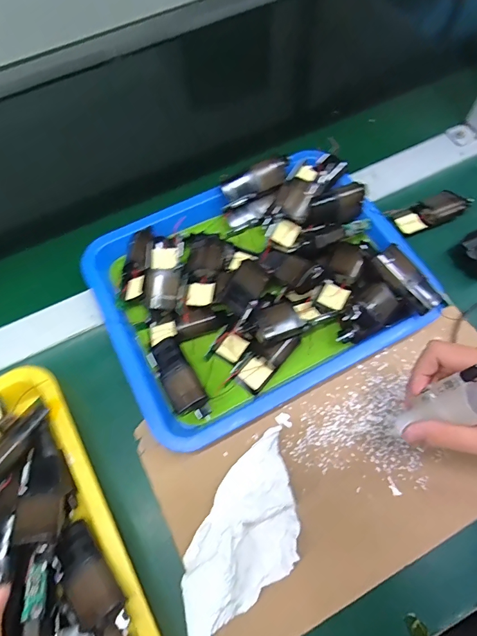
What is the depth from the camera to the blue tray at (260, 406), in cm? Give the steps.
Opposite edges: (119, 363), (394, 227)
Actual size across the view ≈ 33.2 cm
Size in the image = √((394 - 119)² + (363 - 227)²) = 307 px
Focal length ≈ 390 px
Depth = focal length × actual size / size in the image = 390 × 33.2 / 307 = 42.2 cm
